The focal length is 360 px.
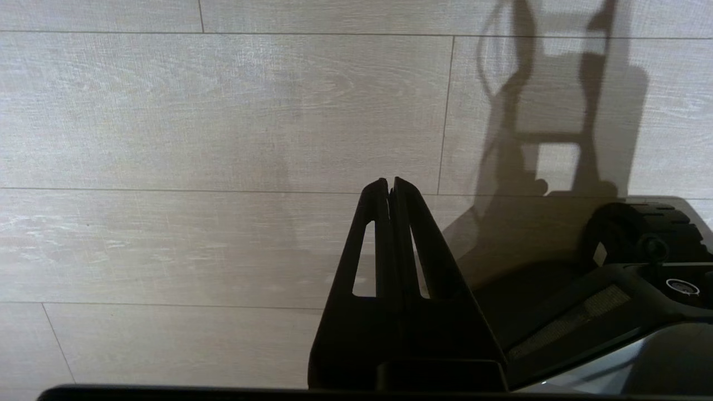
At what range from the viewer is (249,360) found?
625mm

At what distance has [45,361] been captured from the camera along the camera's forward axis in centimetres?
64.2

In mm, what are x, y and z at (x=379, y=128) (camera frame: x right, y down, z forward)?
(26, -94, 456)

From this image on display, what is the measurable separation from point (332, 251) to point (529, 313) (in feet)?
0.883

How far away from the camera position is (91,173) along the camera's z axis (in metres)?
0.491

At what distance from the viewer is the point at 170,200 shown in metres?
0.503

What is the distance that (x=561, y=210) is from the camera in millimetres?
495

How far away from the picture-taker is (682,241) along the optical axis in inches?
15.03

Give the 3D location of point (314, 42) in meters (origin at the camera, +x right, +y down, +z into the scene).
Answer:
(-0.051, -0.186, 0.417)

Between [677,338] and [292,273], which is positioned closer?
[677,338]

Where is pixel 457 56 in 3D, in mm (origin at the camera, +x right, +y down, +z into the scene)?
(114, -171, 420)

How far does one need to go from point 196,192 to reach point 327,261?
206 mm

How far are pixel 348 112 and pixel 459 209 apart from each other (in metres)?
0.198

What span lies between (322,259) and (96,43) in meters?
0.388

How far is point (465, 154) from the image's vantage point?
1.533ft

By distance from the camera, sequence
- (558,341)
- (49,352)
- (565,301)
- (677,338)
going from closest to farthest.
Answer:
(677,338) → (558,341) → (565,301) → (49,352)

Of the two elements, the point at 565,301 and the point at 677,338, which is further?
the point at 565,301

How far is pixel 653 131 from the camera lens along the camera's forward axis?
17.70 inches

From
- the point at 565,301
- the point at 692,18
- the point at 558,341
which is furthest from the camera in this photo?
the point at 692,18

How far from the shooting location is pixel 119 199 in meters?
0.506

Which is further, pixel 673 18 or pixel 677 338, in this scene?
pixel 673 18

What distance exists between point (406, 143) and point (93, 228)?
46.8cm

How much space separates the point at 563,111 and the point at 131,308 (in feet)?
2.283
